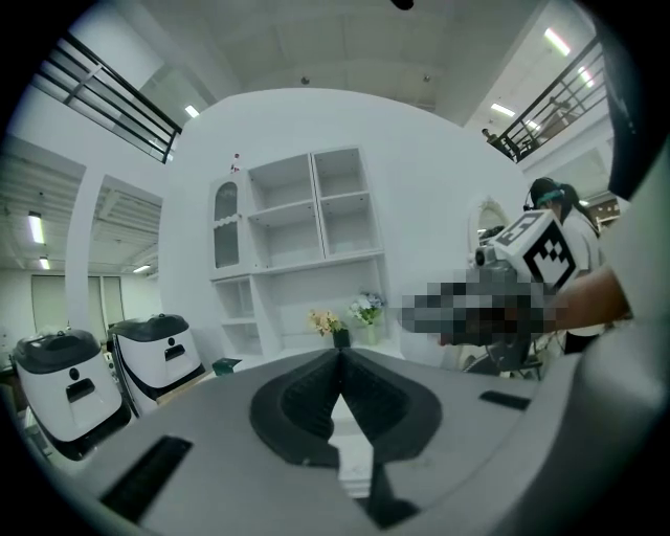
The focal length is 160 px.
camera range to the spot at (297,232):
101.9 cm
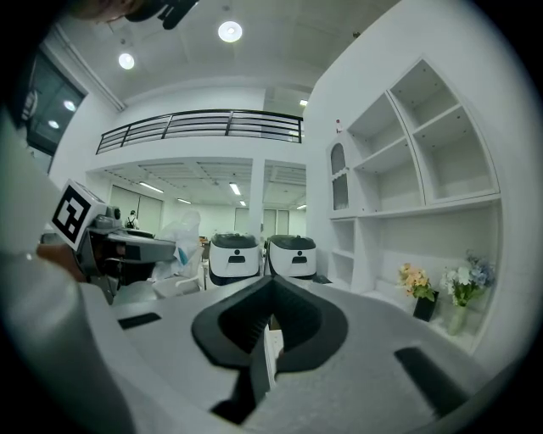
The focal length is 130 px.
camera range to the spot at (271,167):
287.5 cm
